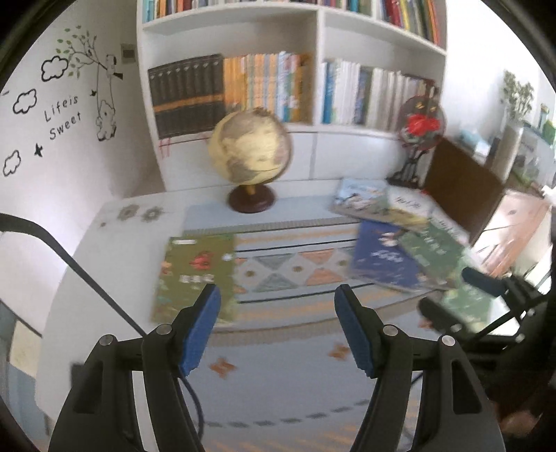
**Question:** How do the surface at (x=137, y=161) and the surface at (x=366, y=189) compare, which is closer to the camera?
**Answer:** The surface at (x=366, y=189).

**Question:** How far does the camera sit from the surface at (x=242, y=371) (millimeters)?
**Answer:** 291 mm.

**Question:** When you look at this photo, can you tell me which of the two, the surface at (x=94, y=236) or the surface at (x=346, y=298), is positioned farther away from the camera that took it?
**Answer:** The surface at (x=94, y=236).

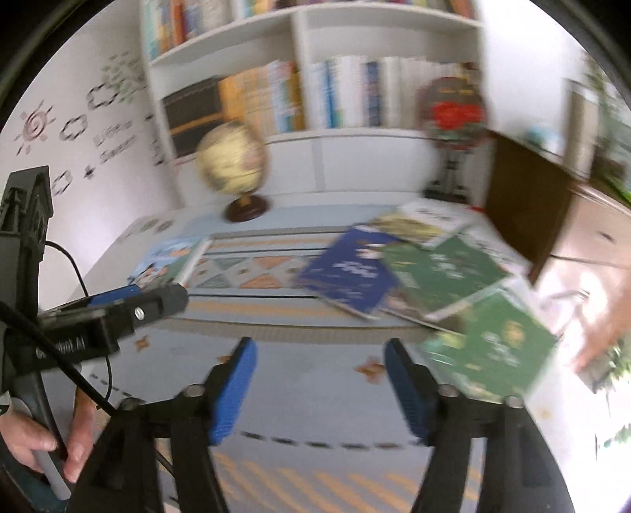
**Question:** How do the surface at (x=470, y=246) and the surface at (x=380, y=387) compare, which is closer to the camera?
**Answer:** The surface at (x=380, y=387).

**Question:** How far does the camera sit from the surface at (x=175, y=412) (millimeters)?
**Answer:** 62 mm.

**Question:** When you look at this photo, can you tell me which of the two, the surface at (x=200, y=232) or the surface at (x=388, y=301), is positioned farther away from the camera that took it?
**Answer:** The surface at (x=200, y=232).

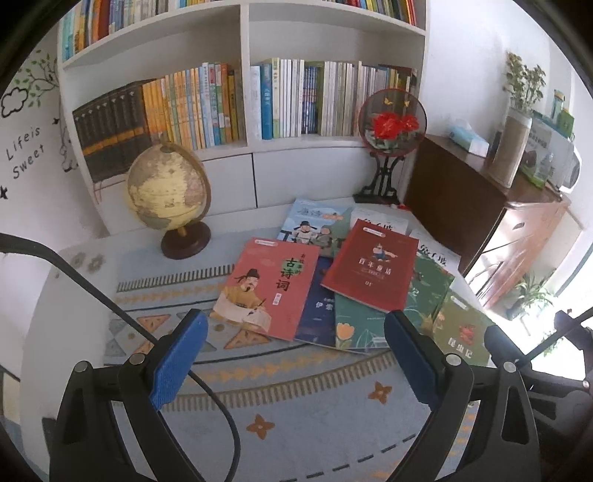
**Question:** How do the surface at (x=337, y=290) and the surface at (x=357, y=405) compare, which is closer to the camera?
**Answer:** The surface at (x=357, y=405).

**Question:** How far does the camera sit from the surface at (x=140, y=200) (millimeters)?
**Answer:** 352 mm.

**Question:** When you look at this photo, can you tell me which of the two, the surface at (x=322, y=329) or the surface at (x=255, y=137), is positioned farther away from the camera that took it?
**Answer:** The surface at (x=255, y=137).

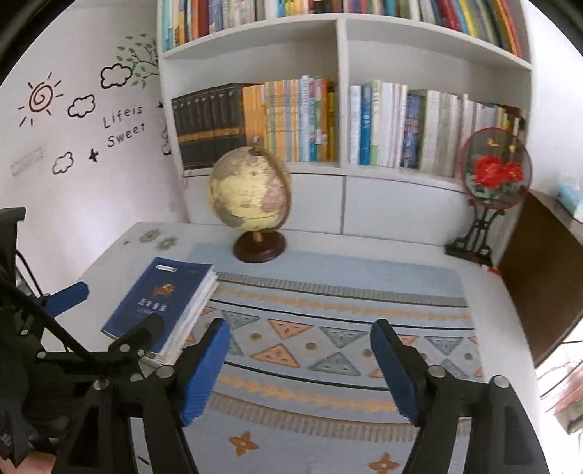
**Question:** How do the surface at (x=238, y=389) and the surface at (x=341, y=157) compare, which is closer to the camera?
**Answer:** The surface at (x=238, y=389).

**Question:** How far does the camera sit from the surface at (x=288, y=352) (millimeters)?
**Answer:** 369 mm.

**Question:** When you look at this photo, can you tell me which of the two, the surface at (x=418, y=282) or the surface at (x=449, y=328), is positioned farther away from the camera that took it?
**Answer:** The surface at (x=418, y=282).

